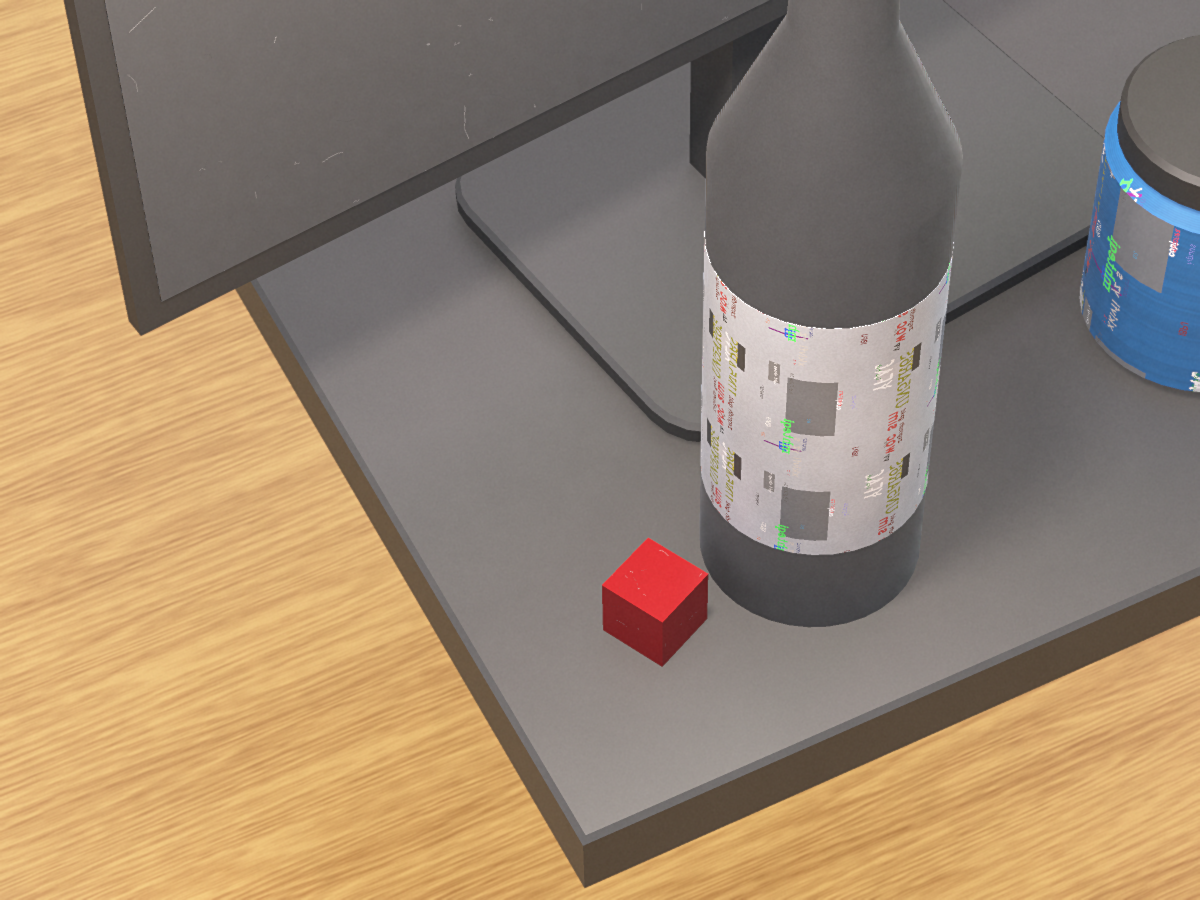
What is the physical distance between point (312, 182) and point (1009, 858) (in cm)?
96.8

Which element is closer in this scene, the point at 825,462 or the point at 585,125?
the point at 825,462

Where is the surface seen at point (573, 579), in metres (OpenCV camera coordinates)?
(-0.009, 0.044, 1.018)

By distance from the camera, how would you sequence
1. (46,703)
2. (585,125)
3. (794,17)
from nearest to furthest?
(794,17) < (585,125) < (46,703)

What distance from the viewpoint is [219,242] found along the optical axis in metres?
0.947

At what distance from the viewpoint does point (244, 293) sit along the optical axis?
113.0cm

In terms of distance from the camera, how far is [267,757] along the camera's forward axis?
185.3cm

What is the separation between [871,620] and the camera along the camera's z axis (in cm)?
100.5

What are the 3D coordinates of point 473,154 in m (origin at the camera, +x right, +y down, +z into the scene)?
(-0.042, -0.099, 0.995)

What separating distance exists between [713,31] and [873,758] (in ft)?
0.837

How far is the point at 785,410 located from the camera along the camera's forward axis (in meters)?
0.920

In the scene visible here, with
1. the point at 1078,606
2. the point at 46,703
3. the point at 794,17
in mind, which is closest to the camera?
the point at 794,17

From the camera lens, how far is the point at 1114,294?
1049 mm

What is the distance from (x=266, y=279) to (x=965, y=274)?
259 millimetres

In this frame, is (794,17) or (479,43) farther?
(479,43)

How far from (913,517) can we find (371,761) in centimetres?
91.5

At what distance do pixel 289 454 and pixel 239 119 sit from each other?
110.3 centimetres

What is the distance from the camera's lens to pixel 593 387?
107.3cm

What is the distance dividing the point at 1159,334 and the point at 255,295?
33.2 cm

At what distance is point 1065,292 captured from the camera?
1099mm

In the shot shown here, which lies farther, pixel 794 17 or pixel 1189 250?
pixel 1189 250

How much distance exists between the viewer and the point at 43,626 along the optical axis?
6.301 feet

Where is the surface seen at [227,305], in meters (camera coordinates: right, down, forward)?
(-0.262, -0.102, 2.097)
